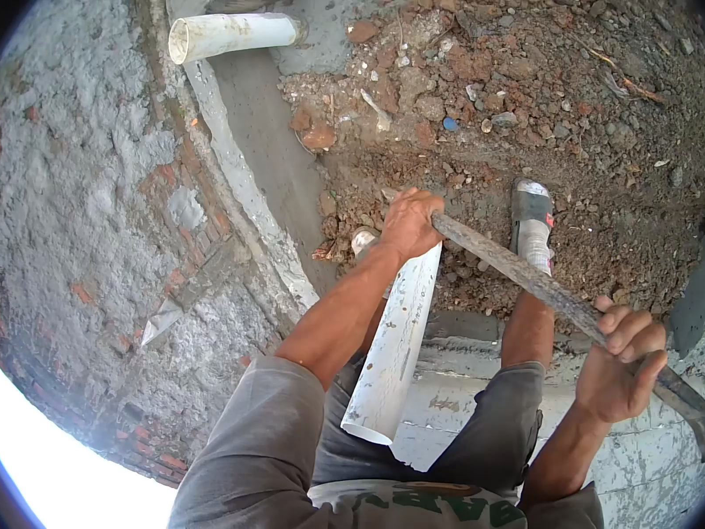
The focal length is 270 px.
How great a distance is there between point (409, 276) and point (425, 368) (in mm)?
445

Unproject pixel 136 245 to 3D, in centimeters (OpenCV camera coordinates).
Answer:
(-76.3, -5.9, 72.9)

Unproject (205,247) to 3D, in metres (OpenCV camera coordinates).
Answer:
(-0.615, -0.066, 1.016)

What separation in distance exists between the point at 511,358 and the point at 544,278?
272mm

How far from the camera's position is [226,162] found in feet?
1.951

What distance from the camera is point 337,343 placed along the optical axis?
1.048ft

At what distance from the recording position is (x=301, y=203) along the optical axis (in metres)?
0.737

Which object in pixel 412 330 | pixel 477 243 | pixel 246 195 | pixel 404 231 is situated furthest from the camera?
pixel 246 195

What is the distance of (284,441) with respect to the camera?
18.6 cm

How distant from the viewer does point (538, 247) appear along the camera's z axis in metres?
0.499

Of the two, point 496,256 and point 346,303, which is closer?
point 496,256

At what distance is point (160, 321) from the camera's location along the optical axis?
0.806 meters

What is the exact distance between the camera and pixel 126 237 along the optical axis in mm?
692

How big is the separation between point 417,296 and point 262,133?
0.526 meters

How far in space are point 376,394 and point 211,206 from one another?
1.014 meters

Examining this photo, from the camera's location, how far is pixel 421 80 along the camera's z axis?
42.6 cm

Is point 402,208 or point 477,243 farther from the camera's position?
point 402,208

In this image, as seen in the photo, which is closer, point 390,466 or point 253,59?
point 390,466

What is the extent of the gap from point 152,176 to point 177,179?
4.71 inches

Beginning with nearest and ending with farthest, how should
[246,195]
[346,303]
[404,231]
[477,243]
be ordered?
1. [477,243]
2. [346,303]
3. [404,231]
4. [246,195]

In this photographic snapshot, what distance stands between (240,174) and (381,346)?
517 mm

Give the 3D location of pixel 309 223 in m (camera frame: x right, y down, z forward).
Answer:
(-0.124, -0.118, 0.766)

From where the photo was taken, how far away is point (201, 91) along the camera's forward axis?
1.598 feet
